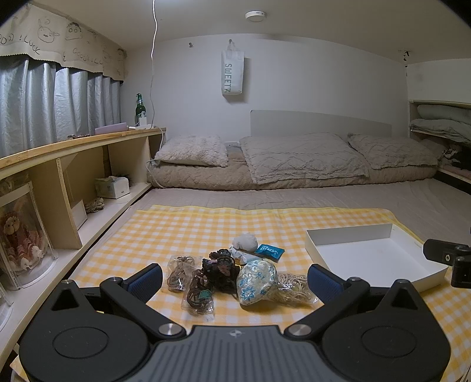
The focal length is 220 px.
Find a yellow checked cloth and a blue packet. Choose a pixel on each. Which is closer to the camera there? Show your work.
Yellow checked cloth: at (157, 234), depth ≈ 64.8 cm
Blue packet: at (270, 251), depth ≈ 55.7 cm
Compare the depths: 55.7 < 64.8
Closer: blue packet
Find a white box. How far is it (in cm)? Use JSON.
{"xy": [112, 187], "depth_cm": 85.7}
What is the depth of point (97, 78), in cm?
89.0
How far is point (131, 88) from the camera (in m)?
1.219
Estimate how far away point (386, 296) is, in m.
0.069
